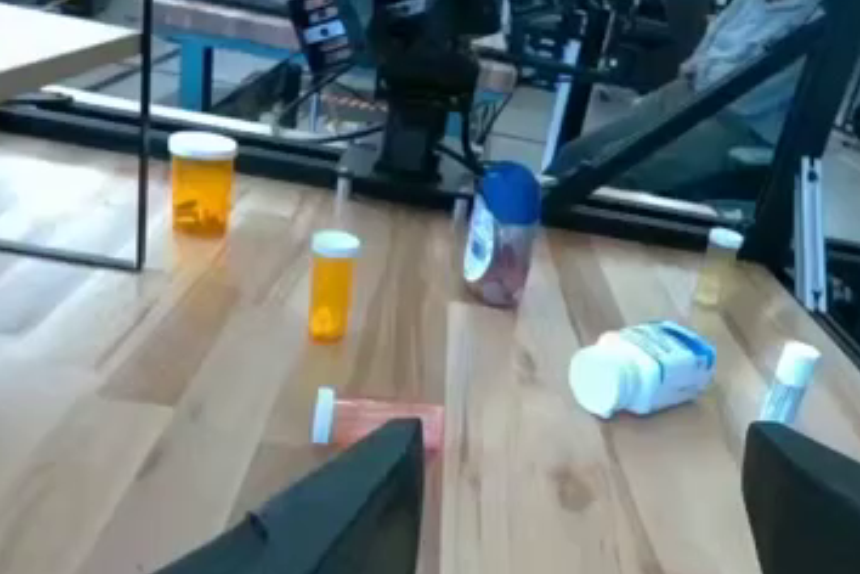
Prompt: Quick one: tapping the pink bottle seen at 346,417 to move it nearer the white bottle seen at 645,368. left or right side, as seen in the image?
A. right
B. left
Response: B.

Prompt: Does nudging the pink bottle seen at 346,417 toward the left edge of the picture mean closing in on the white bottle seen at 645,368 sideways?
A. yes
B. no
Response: B.

